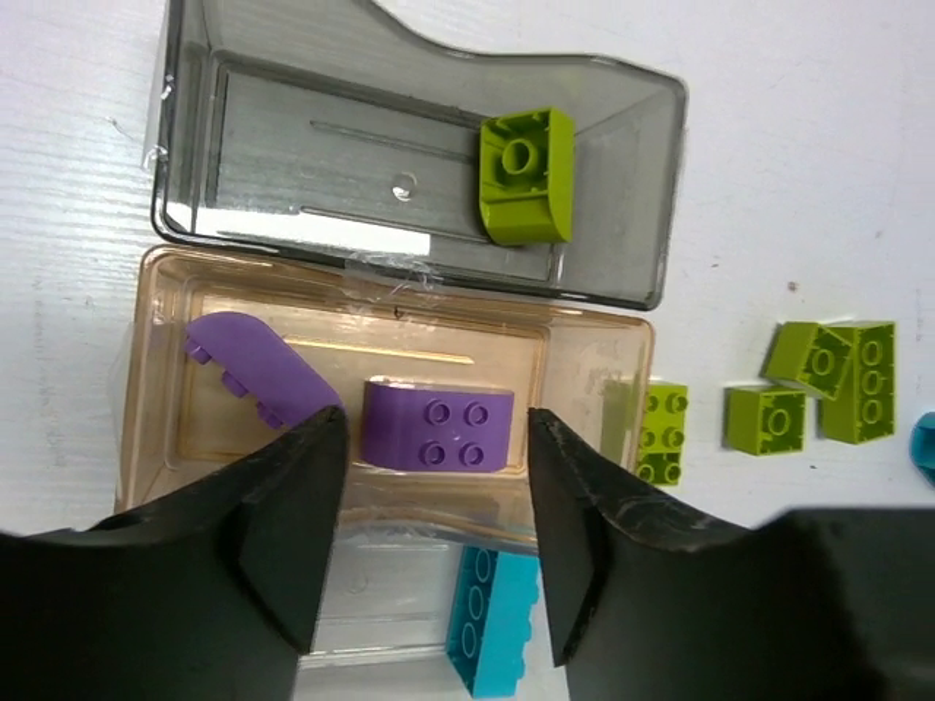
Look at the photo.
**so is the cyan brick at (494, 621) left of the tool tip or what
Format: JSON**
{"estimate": false}

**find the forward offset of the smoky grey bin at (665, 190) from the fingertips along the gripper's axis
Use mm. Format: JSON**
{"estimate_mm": 90}

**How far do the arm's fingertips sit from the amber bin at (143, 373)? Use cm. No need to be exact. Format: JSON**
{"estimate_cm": 8}

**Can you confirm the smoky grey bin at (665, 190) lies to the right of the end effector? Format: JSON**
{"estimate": true}

